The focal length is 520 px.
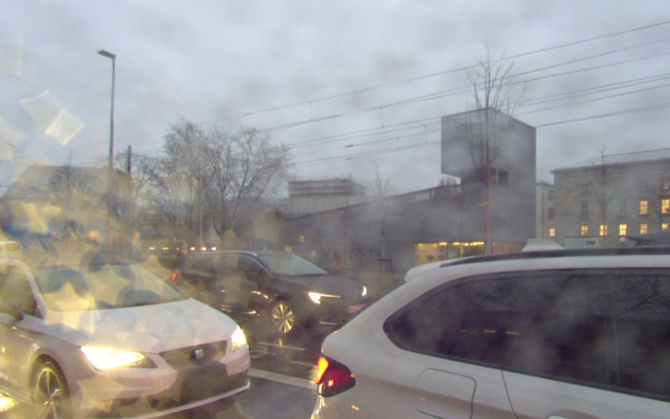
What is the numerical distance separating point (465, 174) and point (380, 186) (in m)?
23.0

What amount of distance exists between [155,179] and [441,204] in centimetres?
4353

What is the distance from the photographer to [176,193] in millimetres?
66282

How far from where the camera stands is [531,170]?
4851cm

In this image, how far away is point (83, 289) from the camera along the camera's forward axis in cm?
680

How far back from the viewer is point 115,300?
6.03 m

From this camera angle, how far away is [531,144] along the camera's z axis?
160 feet

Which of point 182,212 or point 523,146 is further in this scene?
point 182,212

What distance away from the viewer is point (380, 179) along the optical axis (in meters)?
26.1

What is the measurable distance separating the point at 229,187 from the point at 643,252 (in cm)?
7160

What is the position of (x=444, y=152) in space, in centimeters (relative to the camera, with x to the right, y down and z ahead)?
(960, -483, 4560)

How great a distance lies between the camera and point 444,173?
45.4 meters

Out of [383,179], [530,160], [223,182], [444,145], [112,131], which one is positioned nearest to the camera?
[112,131]

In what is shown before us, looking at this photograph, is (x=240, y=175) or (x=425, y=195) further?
(x=240, y=175)

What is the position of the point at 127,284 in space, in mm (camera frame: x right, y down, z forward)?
(-2528, 894, 6277)

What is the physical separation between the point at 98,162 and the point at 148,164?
6.72m

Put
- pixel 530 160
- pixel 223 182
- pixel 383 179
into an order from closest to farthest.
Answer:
pixel 383 179 → pixel 530 160 → pixel 223 182

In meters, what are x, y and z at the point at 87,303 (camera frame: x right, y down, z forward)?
(-2.81, 1.04, 5.83)

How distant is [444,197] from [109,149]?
31180 mm

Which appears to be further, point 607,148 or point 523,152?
point 523,152

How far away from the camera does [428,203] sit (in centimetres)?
4625

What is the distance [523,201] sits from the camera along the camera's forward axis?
47.0 meters

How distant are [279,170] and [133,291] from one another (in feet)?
241
